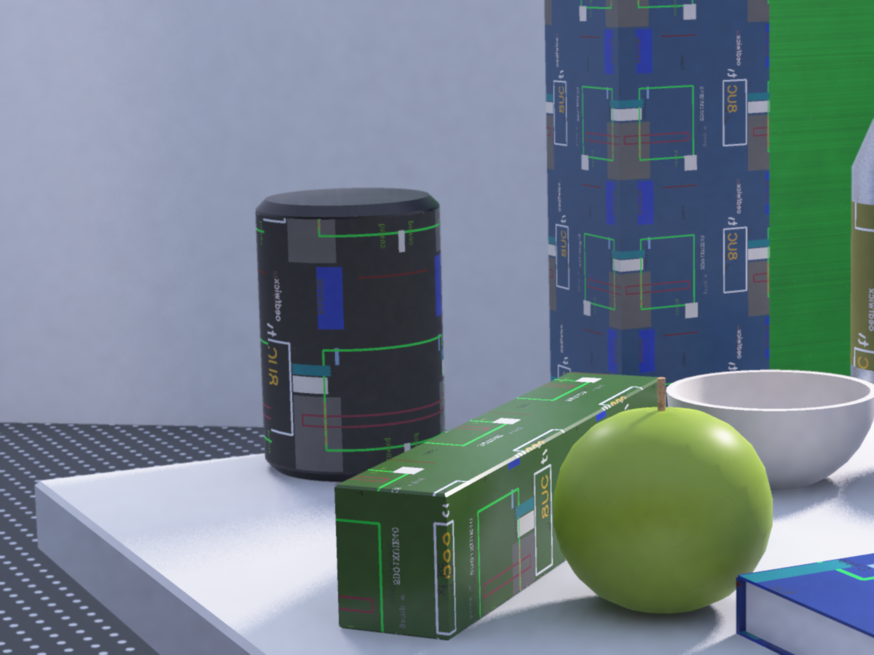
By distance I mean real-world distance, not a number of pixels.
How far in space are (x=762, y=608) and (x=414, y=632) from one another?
0.105 meters

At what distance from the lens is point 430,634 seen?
2.212 feet

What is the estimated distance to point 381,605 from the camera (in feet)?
2.230

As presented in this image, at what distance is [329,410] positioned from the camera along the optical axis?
872 millimetres

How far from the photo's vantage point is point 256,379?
14.227ft

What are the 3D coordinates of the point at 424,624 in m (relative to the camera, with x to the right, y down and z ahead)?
(-0.004, 0.090, 0.675)

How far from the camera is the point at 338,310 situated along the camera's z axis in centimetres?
86.5

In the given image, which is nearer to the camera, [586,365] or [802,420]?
[802,420]

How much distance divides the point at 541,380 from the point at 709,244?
3.304 m

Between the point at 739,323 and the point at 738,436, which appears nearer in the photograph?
the point at 738,436

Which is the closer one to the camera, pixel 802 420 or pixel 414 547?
pixel 414 547

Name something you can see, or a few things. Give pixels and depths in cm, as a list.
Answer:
- bowl (786,433): 82.5 cm
- can (349,328): 86.6 cm

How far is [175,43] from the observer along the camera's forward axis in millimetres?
4256

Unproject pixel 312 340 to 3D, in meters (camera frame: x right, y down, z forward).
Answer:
(-0.049, 0.005, 0.869)

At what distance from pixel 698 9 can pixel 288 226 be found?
19.2cm

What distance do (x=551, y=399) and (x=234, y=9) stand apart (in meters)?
3.503

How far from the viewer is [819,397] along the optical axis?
891 millimetres

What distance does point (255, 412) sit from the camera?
171.19 inches
